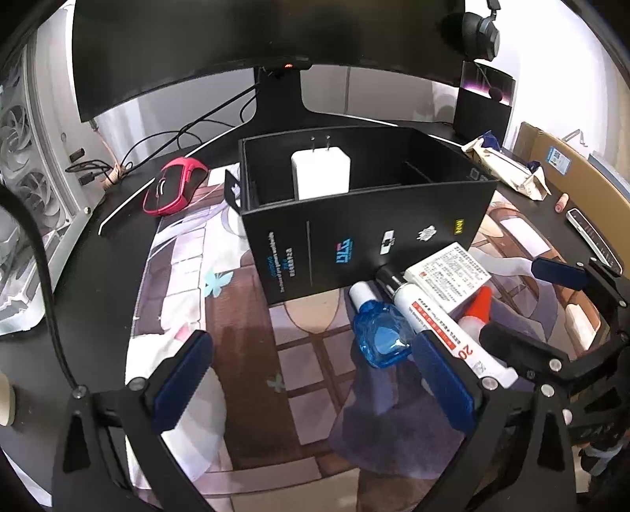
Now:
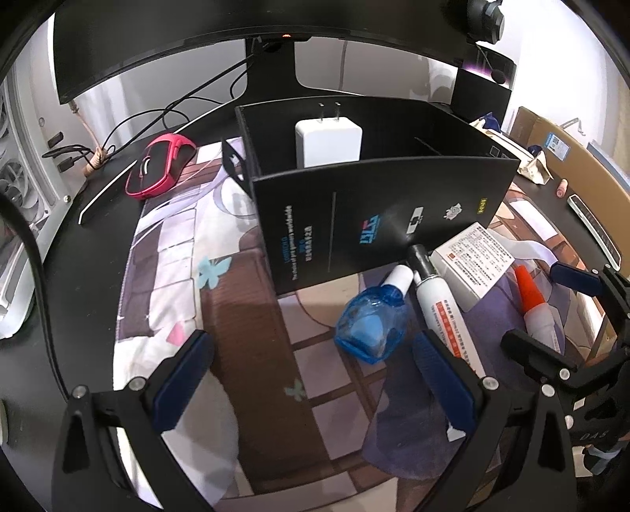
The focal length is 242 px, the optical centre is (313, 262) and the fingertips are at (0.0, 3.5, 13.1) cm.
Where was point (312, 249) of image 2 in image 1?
[294, 267]
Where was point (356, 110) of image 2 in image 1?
[345, 140]
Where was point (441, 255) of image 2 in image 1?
[412, 273]
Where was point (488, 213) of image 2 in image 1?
[468, 233]
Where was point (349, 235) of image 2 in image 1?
[325, 256]
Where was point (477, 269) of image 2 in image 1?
[447, 286]
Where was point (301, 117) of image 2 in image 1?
[296, 148]
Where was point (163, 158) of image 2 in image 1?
[177, 181]
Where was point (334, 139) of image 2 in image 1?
[324, 168]
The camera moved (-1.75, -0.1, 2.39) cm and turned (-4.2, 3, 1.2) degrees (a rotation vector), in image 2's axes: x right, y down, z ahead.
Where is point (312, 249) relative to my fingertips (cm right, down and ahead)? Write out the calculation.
In image 1: (294, 267)
Lens distortion: small
Without the rotation = (294, 267) rotated by (4.2, -3, -1.2) degrees = (281, 250)
Disparity in x = 281 - 312 = -31 px
Pixels from centre = 281 - 313 = -32 px
Depth = (focal length * move right - pixels from centre * move ahead) / disparity = (242 * (-1.75) - (-32) * 2.39) / (-31) = (-423.5 - (-76.48)) / (-31) = -347.02 / (-31) = 11.2 cm
Right of the camera = (x - centre x) * depth / focal length = (312 - 313) * 11.2 / 242 = 0.0 cm
Down from the camera = (y - centre y) * depth / focal length = (249 - 262) * 11.2 / 242 = -0.6 cm
Offset = (right, down, depth) - fingertips = (0.0, -0.6, 11.2) - (0.0, 3.5, 13.1) = (0.0, -4.1, -1.9) cm
Between the fingers? no
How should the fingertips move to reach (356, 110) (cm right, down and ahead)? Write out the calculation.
In image 1: (345, 140)
Lens distortion: too large to triangulate
Depth by eye: about 17.2 cm
Right of the camera: about 3.7 cm
Down from the camera: about -12.8 cm
Offset = (right, down, depth) - fingertips = (3.7, -12.8, 17.2) - (0.0, 3.5, 13.1) = (3.7, -16.3, 4.1) cm
Between the fingers? no
